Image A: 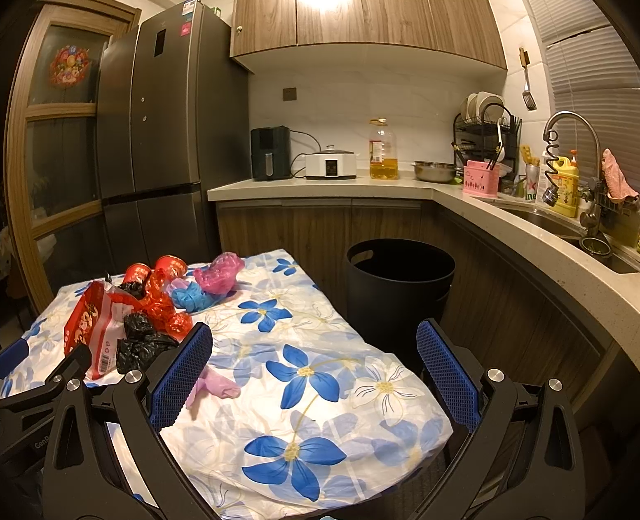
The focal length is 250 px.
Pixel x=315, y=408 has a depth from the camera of 25.7 cm.
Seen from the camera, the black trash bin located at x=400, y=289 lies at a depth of 38.4 cm.
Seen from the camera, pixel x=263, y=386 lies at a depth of 28.6 cm.
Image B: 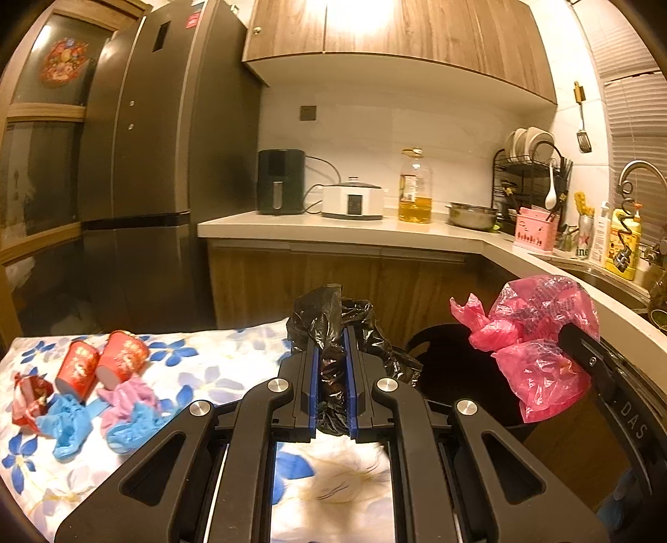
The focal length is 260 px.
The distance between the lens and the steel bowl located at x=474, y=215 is 102.5 cm.
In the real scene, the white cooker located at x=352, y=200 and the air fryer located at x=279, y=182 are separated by 32.2 cm, point to point.
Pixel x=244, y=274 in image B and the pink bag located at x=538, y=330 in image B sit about 86.9 cm from each other.
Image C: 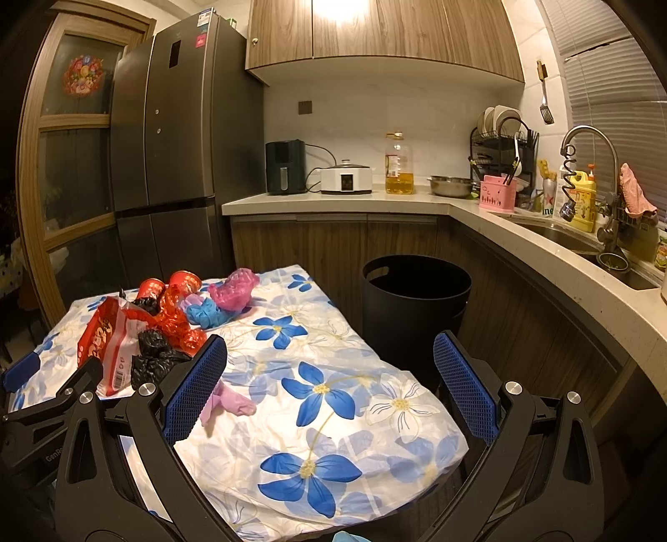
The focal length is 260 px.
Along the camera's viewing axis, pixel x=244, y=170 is 123.7 cm out.
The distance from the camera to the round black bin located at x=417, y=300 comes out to 37.8 cm.
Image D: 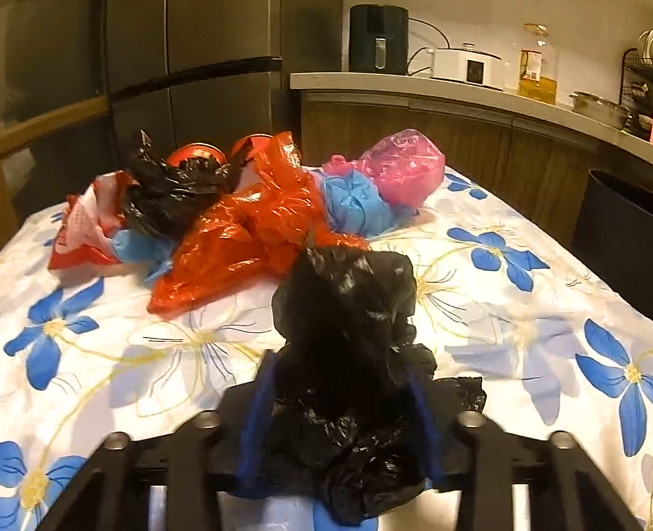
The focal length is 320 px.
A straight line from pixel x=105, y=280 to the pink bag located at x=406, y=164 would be 26.5 cm long.
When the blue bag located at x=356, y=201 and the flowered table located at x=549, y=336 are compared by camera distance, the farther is the blue bag.
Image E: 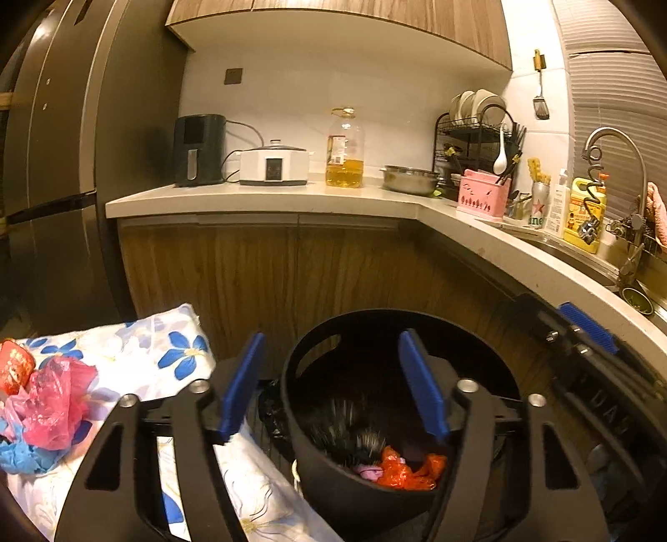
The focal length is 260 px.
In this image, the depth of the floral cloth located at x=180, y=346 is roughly 31.2 cm.
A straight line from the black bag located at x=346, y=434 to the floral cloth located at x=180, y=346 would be 25.7 cm long.
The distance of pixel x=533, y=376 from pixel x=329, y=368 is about 32.6 cm.
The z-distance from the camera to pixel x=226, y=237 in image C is 110.6 cm.
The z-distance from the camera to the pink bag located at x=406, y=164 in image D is 26.3 cm.
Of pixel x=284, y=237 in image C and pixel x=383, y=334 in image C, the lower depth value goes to pixel x=383, y=334 in image C.
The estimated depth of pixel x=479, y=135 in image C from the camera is 116.9 cm.
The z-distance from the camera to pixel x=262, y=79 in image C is 116.2 cm.
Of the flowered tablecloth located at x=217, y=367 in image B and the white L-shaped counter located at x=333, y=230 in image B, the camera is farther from the white L-shaped counter.
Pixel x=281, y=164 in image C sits 125.0 cm from the camera.
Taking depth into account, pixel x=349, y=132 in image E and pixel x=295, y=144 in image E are 30.1 cm apart.
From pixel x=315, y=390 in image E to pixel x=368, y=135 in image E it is 117.2 cm.
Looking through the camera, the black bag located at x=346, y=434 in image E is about 27.9 cm away.
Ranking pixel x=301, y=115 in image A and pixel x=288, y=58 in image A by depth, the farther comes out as pixel x=301, y=115 in image A.
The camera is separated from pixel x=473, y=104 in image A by 93.9 cm.
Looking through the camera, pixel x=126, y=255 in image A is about 107.8 cm away.
